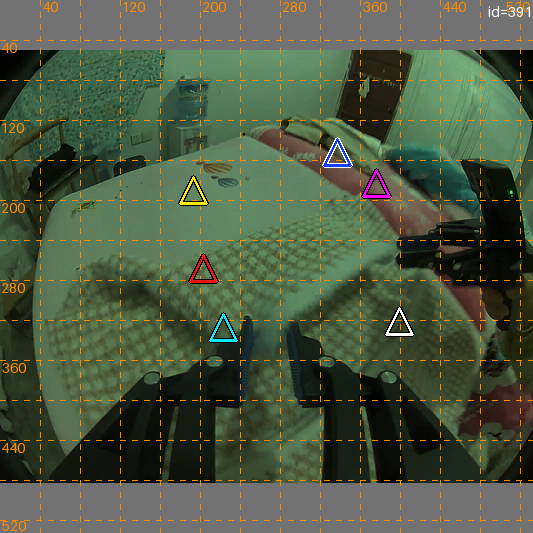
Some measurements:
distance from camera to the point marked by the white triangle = 7 inches
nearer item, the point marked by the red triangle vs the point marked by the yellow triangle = the point marked by the red triangle
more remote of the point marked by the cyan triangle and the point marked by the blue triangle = the point marked by the blue triangle
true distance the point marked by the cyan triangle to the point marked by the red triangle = 2 inches
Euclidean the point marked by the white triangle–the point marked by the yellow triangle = 14 inches
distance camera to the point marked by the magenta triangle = 17 inches
